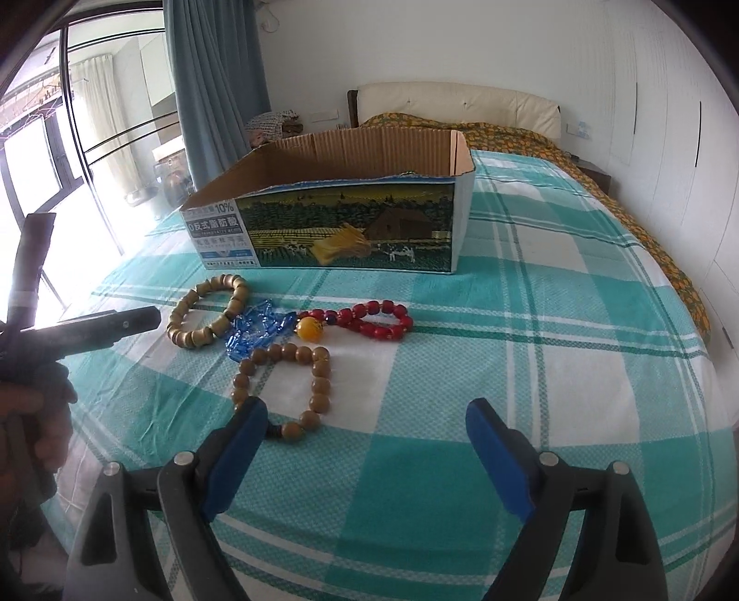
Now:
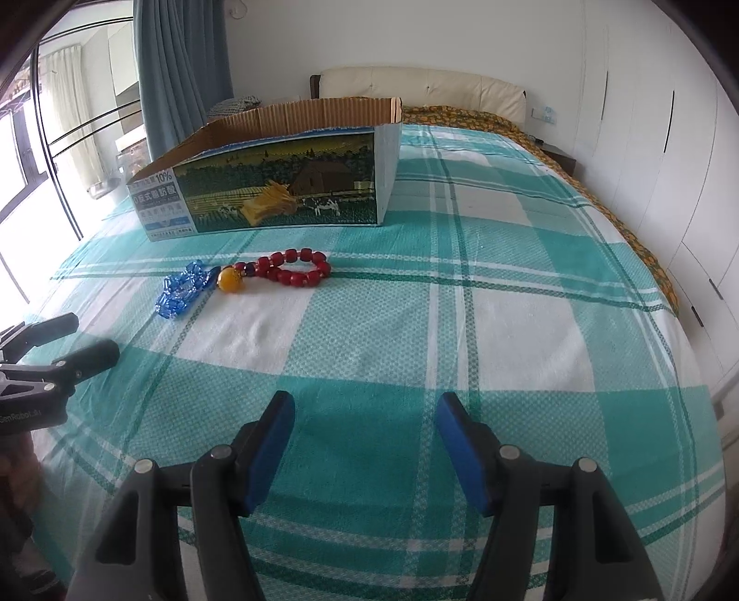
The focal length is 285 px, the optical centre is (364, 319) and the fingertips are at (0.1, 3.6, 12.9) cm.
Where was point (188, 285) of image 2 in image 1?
[260, 328]
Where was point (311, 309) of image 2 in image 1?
[398, 366]
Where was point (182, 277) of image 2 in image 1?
[251, 318]
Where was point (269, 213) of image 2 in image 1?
[341, 254]
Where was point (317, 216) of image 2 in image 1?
[391, 261]
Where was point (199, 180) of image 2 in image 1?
[265, 215]
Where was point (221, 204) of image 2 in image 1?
[289, 241]
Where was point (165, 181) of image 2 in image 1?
[226, 212]
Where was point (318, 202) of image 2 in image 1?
[393, 248]
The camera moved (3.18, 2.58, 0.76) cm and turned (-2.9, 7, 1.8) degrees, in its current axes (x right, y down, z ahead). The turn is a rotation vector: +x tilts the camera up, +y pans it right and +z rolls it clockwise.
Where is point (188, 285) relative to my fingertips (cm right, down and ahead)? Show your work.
Match in image 1: (260, 328)
Lens distortion: too large to triangulate
Estimated depth ≈ 18.2 cm
Right of the camera ≈ -13.1 cm
Down from the camera ≈ -2.5 cm
Offset = (right, down, depth) - fingertips = (-13.1, -2.5, 18.2) - (0.1, 3.6, 12.9) = (-13.2, -6.1, 5.3) cm
Is that point where the fingertips would close? no
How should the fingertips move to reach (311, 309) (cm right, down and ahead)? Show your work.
Match in image 1: (398, 366)
Lens distortion: small
Without the rotation = (398, 366) rotated by (2.9, -7, -1.8) degrees = (364, 350)
Shift in x = 364 - 311 = 53 px
Pixels from centre = 364 - 364 = 0 px
Depth = (focal length · move right - pixels from centre · move ahead) / shift = (285 · 3.18 - 0 · 0.76) / 53 = (906.3 - 0) / 53 = 906.3 / 53 = 17.1 cm
Right of the camera = (x - centre x) · depth / focal length = (311 - 364) · 17.1 / 285 = -3.2 cm
Down from the camera = (y - centre y) · depth / focal length = (309 - 319) · 17.1 / 285 = -0.6 cm
Offset = (right, down, depth) - fingertips = (-3.2, -0.6, 17.1) - (0.1, 3.6, 12.9) = (-3.3, -4.2, 4.2) cm
Is that point where the fingertips would close? no
